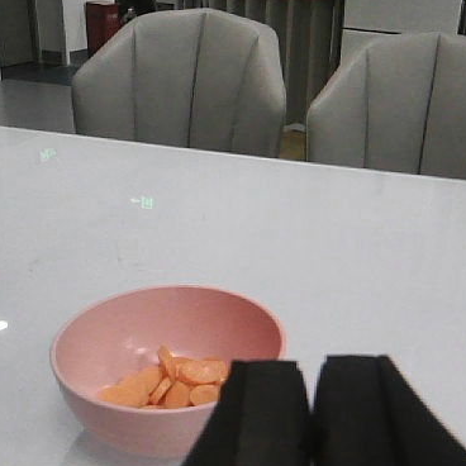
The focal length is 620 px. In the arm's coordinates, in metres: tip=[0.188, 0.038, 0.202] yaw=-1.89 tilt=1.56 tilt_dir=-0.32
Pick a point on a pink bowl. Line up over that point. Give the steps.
Pink bowl: at (110, 341)
Going straight down, the gripper lands at: (312, 406)
Gap right in the image ≈ -0.126 m
Gap up in the image ≈ 0.263 m
Image right, in the arm's axes = (cos(yaw), sin(yaw)) = (cos(-1.89), sin(-1.89)) = (-0.314, -0.949)
Image up, in the arm's axes = (-sin(yaw), cos(yaw)) = (0.949, -0.314)
Move = gap right · image right + gap up · image up = -0.126 · (-0.314, -0.949) + 0.263 · (0.949, -0.314) = (0.289, 0.037) m
Target = tip + move = (0.188, 0.038) + (0.289, 0.037) = (0.477, 0.075) m
Distance to move = √(0.289² + 0.037²) = 0.291 m
Lined up already (within 0.02 m)? 0.291 ≥ 0.02, so no
